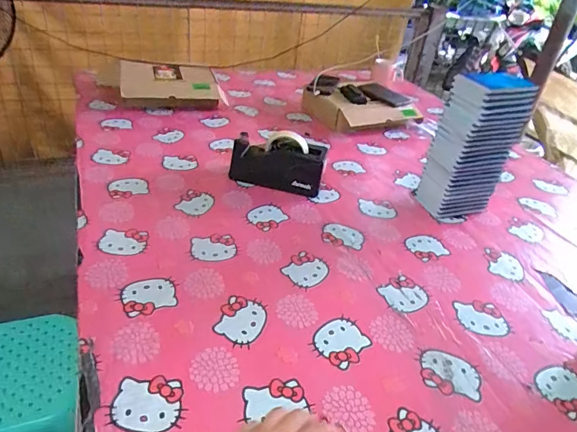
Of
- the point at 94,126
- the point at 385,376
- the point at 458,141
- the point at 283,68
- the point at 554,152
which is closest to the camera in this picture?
the point at 385,376

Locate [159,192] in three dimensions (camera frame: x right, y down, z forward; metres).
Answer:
(-0.269, -0.050, 0.916)

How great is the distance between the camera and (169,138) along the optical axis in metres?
1.121

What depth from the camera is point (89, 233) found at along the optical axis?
762mm

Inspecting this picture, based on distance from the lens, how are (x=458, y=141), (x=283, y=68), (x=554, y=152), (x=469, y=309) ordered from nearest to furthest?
1. (x=469, y=309)
2. (x=458, y=141)
3. (x=283, y=68)
4. (x=554, y=152)

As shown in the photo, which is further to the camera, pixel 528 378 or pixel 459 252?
pixel 459 252

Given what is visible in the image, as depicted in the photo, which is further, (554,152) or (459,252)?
(554,152)

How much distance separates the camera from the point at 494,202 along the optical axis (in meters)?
1.025

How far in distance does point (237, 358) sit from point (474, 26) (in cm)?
200.4

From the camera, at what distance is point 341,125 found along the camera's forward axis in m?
1.221

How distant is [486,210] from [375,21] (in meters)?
1.138

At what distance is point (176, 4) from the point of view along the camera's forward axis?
4.799 feet

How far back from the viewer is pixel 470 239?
2.946 ft

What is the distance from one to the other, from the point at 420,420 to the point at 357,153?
787mm

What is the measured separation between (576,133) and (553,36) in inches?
26.22

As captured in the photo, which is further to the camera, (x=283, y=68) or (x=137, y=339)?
(x=283, y=68)

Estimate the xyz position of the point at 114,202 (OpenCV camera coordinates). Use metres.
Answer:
(-0.340, -0.026, 0.858)

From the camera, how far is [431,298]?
73.3 cm

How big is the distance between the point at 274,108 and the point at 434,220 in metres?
0.676

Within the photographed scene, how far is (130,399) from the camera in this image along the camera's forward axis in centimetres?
51.9

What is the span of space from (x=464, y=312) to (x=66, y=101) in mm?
1489

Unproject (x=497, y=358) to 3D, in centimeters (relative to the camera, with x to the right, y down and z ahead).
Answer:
(30.7, 21.0, 64.4)

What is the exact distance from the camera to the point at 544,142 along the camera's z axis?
6.411 feet
